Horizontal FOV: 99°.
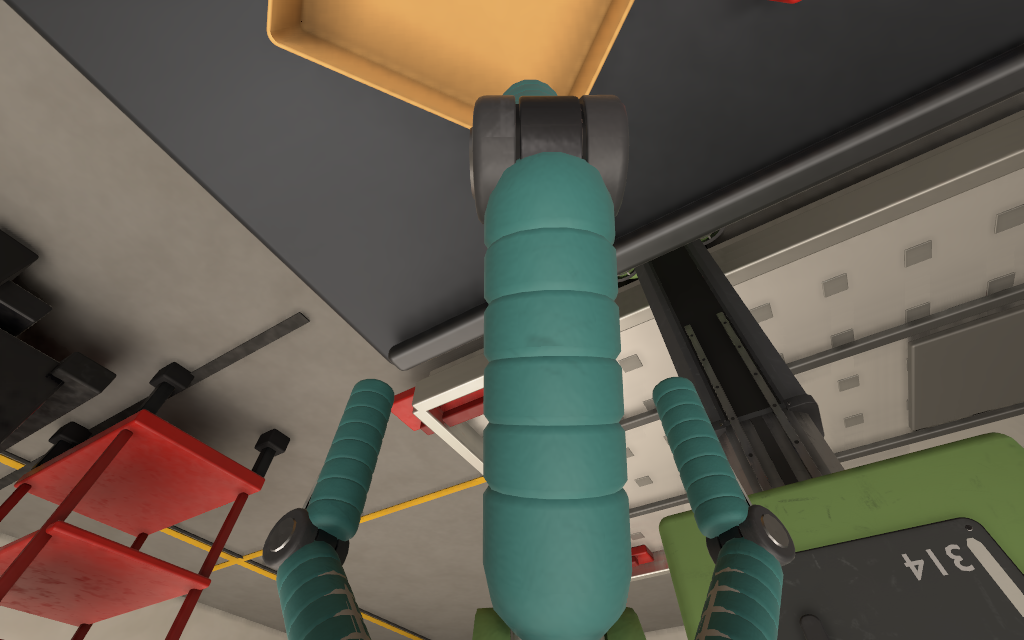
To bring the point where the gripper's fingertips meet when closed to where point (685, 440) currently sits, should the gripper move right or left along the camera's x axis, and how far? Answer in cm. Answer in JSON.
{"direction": "right", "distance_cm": 4.7}

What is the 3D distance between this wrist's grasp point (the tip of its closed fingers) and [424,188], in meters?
0.336

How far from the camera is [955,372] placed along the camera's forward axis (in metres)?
1.578

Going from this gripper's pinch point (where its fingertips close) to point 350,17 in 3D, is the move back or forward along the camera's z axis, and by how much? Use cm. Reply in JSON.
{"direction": "forward", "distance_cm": 20.7}

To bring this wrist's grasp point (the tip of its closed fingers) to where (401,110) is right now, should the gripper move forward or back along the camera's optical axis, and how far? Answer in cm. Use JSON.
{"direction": "forward", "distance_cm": 25.3}

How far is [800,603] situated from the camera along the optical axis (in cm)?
31.7

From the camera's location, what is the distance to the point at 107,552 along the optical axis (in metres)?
1.375

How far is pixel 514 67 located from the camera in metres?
0.361

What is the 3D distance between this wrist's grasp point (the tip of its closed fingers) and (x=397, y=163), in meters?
0.337

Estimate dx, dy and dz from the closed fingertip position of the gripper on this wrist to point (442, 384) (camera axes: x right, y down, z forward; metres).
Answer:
(-0.250, 0.228, 1.424)

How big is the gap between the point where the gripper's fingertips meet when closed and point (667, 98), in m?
0.339

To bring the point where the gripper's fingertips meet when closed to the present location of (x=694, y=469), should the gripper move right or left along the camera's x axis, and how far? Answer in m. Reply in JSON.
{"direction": "right", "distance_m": 0.046}

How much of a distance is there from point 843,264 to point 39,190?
7.936ft

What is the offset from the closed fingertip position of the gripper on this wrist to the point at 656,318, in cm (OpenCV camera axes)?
(28.3, -0.3, 74.1)

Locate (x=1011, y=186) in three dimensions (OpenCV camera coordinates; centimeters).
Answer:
(134.2, -35.9, 118.1)

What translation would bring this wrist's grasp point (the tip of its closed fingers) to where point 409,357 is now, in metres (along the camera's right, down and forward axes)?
(-0.128, 0.045, 0.400)

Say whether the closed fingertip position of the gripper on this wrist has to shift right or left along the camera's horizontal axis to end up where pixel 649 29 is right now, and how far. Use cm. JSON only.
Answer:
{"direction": "right", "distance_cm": 10.5}

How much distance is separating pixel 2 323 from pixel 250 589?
2.691 metres

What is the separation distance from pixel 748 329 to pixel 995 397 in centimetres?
174.8

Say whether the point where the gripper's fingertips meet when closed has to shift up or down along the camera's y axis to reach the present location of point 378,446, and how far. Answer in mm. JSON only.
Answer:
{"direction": "down", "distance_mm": 37}
